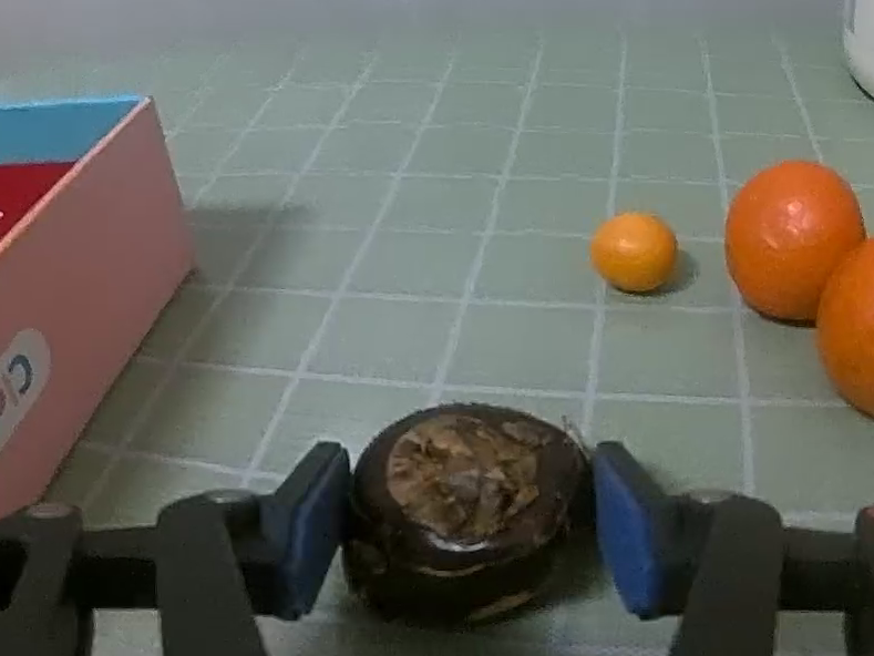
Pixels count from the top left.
Question: How much jaw opening does the dark wrinkled fruit near (468, 494) require? Answer in centimeters. Reply in plain English.
Answer: From the image, the width of the dark wrinkled fruit near (468, 494) is estimated at 3.4 cm.

